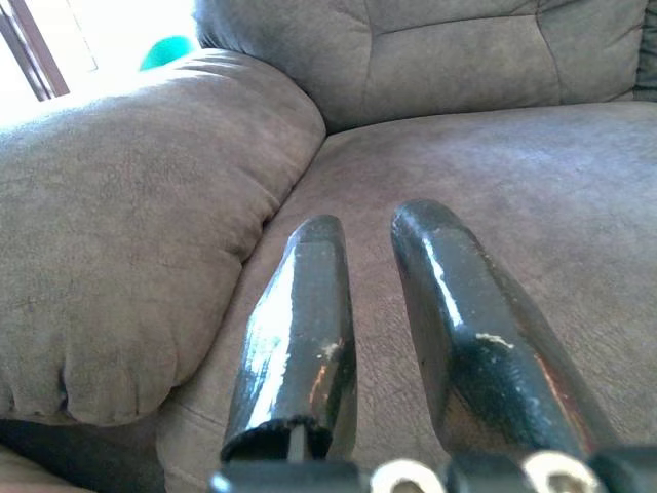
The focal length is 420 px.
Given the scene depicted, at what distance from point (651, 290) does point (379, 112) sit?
0.44m

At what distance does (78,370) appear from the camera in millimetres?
214

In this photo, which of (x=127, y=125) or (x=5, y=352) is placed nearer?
(x=5, y=352)

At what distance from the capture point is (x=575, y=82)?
0.57 meters

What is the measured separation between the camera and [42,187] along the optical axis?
0.839ft

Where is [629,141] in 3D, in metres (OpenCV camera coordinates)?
(0.294, -0.093, 0.405)

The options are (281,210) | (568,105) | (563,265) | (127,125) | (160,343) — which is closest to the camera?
(160,343)

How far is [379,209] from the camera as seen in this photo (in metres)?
0.37

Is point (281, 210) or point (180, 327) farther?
point (281, 210)

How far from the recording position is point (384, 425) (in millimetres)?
242

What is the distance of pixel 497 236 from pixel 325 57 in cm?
41.1

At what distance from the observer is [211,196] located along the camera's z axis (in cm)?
32.8

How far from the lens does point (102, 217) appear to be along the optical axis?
0.26 metres

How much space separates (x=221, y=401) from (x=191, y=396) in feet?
0.07

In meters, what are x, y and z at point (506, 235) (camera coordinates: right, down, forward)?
(0.132, -0.001, 0.307)

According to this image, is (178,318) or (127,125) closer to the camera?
(178,318)

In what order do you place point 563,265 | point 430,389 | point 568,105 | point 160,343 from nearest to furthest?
point 430,389 < point 160,343 < point 563,265 < point 568,105

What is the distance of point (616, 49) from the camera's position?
56.8cm

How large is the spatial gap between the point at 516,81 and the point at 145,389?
23.08 inches

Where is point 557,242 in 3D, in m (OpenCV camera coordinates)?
(0.163, 0.005, 0.294)

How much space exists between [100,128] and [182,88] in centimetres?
14.1

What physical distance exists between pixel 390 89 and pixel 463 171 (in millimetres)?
256

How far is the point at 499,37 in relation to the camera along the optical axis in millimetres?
570
